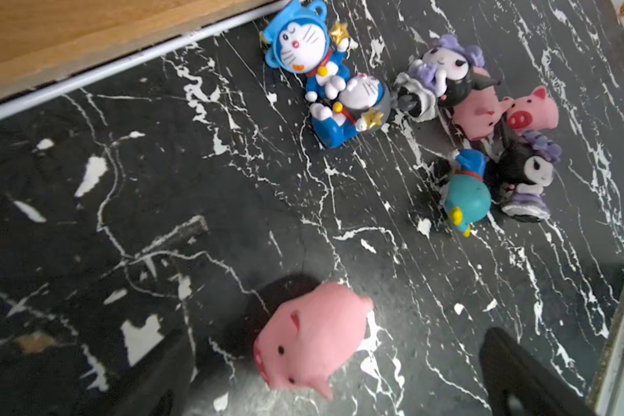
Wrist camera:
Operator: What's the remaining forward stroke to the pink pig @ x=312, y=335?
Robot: approx. 2 cm
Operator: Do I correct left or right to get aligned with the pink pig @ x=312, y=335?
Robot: left
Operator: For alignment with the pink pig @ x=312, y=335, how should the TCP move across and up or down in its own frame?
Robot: left: 1 cm; down: 2 cm
